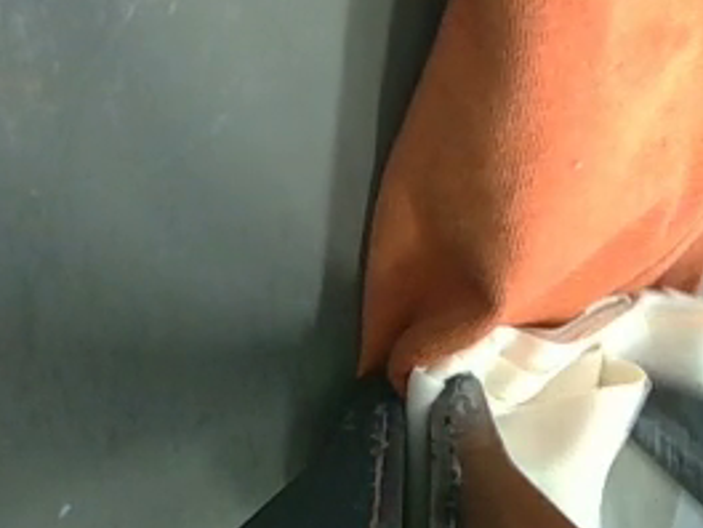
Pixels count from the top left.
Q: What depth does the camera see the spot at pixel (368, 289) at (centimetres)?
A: Depth: 13.4 cm.
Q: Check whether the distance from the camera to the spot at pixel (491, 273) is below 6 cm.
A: Nope.
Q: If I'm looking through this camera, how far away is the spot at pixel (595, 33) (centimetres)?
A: About 11.7 cm.
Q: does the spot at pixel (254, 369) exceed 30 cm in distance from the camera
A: Nope.
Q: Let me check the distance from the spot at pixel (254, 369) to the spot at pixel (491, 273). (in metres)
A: It comes to 0.032 m.
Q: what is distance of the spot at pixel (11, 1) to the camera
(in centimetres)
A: About 8.4 cm.
